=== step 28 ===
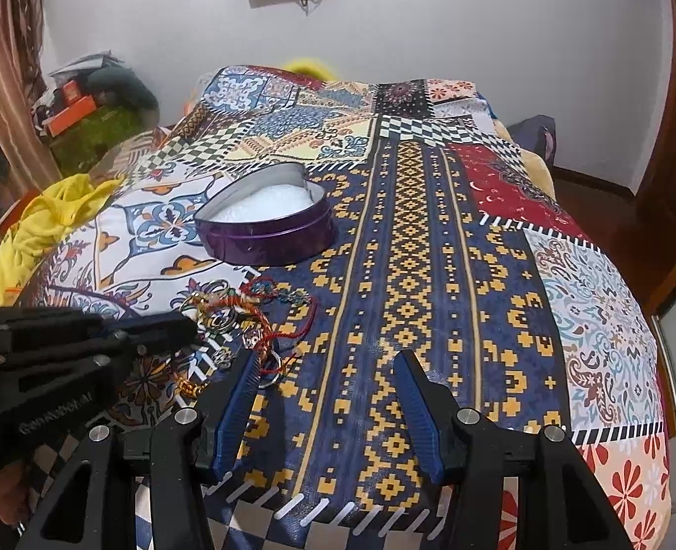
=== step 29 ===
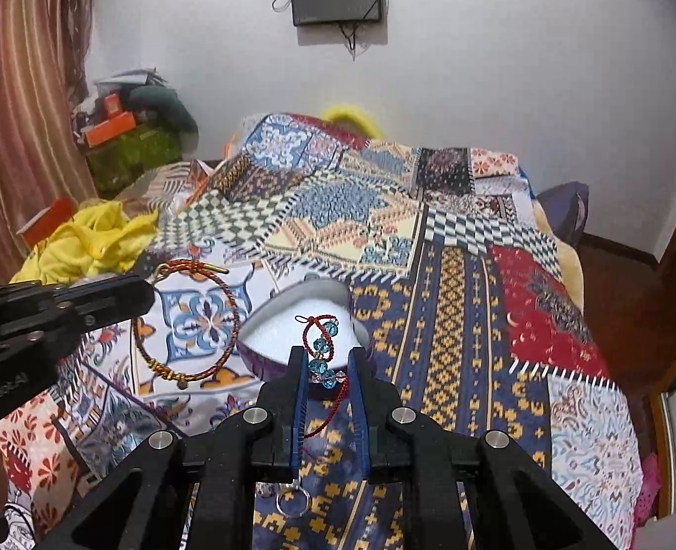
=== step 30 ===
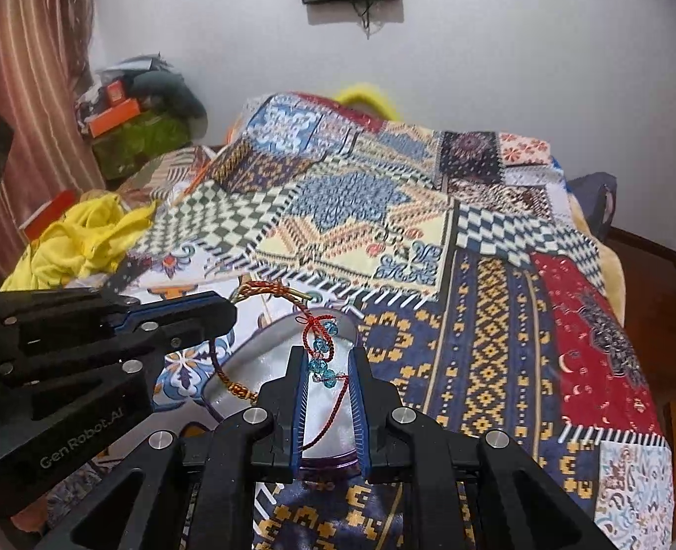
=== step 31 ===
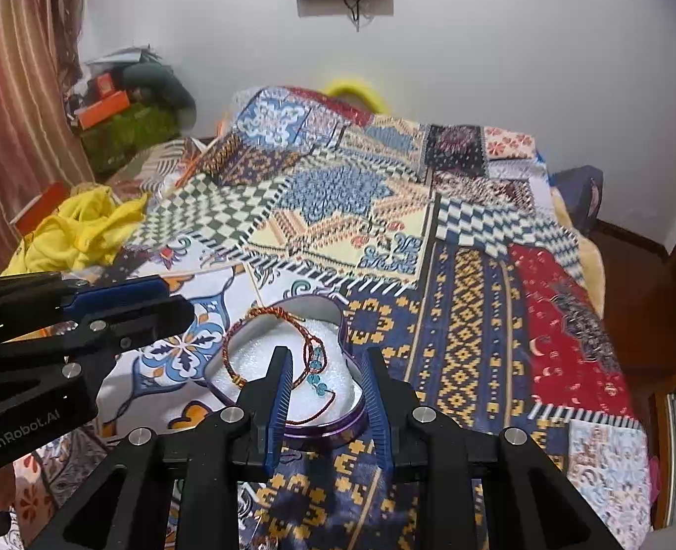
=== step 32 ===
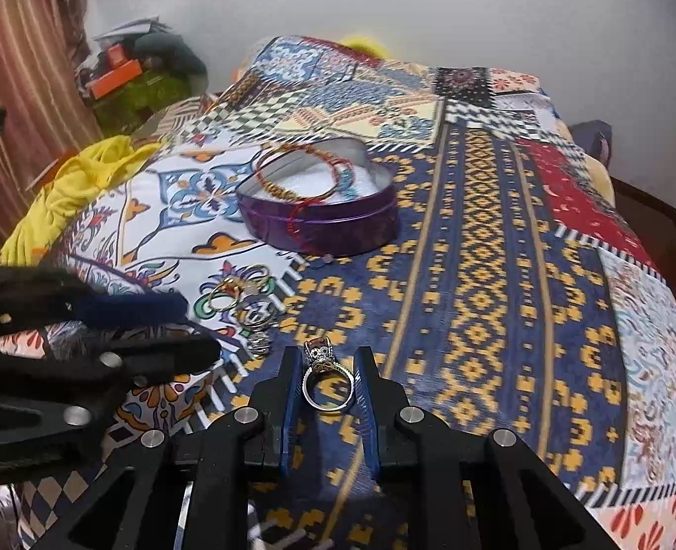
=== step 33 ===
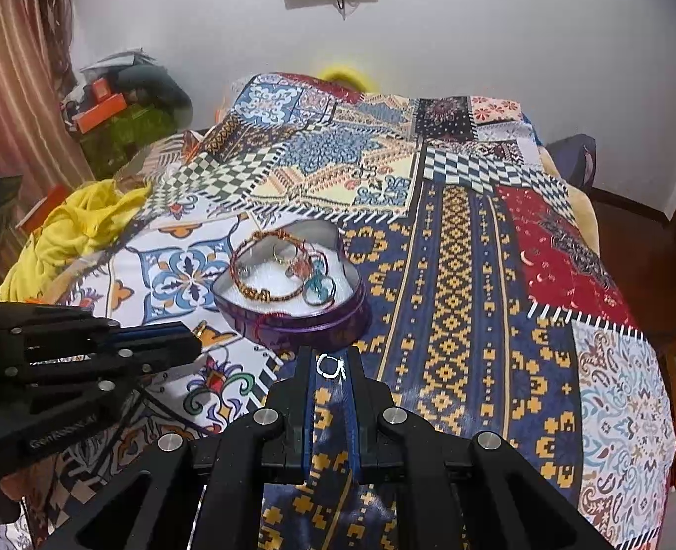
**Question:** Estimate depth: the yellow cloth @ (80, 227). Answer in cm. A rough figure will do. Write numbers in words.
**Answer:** forty-eight centimetres

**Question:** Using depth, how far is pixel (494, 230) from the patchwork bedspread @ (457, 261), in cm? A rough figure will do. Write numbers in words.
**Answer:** five centimetres

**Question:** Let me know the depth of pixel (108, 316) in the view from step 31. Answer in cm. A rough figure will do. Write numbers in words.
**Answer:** ten centimetres

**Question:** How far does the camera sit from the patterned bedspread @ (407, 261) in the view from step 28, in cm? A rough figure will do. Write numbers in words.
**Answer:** eighteen centimetres

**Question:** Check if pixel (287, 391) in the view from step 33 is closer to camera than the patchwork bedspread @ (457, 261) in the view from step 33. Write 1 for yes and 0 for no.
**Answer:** 1

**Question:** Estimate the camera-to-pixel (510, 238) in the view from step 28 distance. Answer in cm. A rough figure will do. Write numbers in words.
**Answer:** nineteen centimetres

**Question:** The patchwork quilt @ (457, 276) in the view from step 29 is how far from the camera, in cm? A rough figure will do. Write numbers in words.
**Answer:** twenty-nine centimetres

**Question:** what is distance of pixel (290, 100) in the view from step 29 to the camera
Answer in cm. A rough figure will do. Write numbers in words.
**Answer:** one hundred thirty-three centimetres

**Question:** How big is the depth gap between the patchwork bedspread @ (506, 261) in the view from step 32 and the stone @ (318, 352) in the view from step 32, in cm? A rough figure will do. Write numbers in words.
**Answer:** two centimetres

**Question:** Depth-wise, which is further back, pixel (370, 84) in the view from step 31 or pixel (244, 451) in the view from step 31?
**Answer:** pixel (370, 84) in the view from step 31

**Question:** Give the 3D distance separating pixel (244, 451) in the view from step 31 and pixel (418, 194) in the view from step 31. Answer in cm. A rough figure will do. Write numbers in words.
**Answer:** thirty-two centimetres

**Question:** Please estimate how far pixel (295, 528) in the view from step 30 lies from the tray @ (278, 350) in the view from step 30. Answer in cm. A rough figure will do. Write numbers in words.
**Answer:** eleven centimetres

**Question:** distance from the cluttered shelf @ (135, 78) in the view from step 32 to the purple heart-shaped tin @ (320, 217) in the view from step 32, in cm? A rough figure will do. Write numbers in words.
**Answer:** one hundred sixty-five centimetres

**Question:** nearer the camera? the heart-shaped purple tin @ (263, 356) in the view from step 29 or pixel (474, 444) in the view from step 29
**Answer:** pixel (474, 444) in the view from step 29

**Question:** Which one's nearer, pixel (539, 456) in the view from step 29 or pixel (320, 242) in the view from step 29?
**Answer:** pixel (539, 456) in the view from step 29

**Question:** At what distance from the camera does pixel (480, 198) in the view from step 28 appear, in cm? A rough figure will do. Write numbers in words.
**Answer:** twenty-three centimetres

